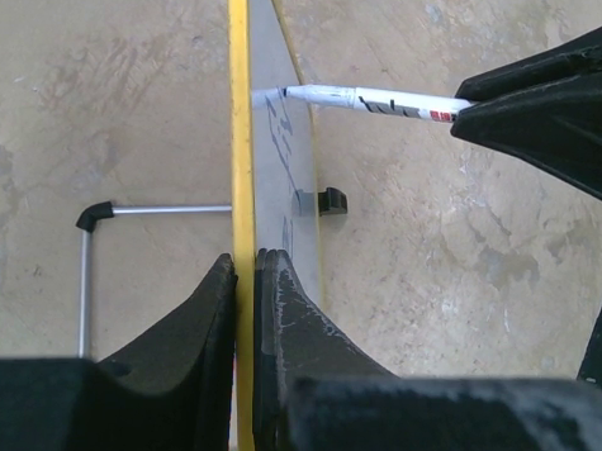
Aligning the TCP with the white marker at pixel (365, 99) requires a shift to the right.
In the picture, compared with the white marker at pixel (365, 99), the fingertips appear lower.
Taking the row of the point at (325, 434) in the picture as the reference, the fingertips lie above it.
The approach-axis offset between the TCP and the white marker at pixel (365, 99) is 0.091 m.
